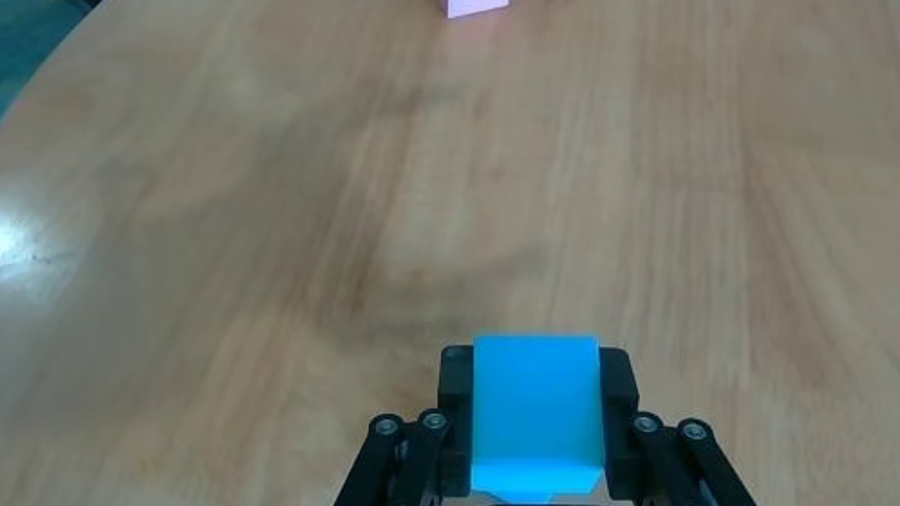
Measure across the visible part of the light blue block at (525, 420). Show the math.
Real span ~ 2.8 cm
Edges: (474, 420), (600, 420)
Apparent span = 600 - 474 = 126 px
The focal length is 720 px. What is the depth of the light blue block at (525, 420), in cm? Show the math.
Depth = focal length * real span / apparent span = 720 * 2.8 / 126 = 16.0 cm
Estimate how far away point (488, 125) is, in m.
0.288
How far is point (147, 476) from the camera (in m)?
0.204
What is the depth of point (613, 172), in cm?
28.0
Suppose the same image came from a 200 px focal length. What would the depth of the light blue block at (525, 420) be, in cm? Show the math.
Depth = focal length * real span / apparent span = 200 * 2.8 / 126 = 4.4 cm
